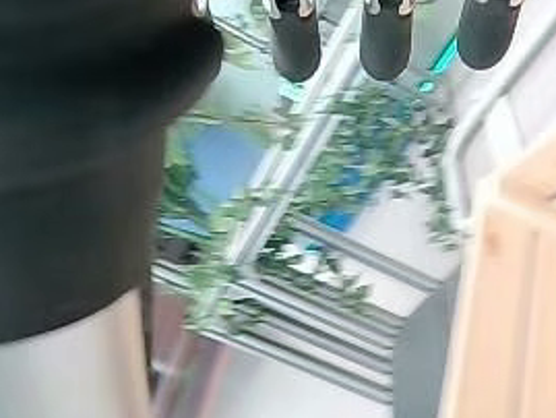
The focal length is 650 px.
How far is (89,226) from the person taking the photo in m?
0.067

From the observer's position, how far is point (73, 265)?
69 mm

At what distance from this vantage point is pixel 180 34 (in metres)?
0.064

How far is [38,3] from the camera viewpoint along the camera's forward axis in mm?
53

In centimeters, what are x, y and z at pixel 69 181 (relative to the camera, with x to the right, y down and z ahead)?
(-2.0, -0.3, 6.3)

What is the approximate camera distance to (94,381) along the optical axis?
79mm

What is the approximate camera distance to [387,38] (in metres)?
0.214

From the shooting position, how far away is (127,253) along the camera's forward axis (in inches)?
2.86

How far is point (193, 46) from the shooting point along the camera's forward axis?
6.5 cm

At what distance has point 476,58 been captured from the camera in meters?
0.206
